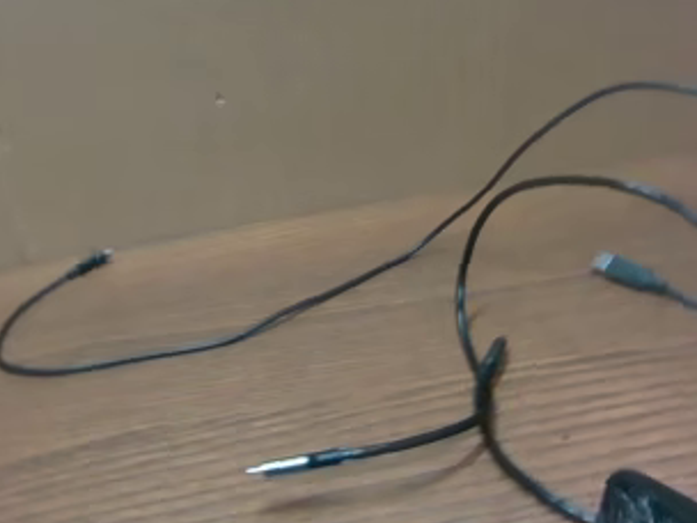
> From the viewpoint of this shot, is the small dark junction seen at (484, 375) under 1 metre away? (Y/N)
Y
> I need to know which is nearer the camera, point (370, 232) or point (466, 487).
point (466, 487)
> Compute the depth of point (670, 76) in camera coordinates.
~0.645 metres
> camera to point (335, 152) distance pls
~0.627 metres
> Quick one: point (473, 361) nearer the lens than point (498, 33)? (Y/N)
Y
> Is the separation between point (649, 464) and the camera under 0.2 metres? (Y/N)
N
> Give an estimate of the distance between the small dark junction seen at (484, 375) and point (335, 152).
~0.274 metres
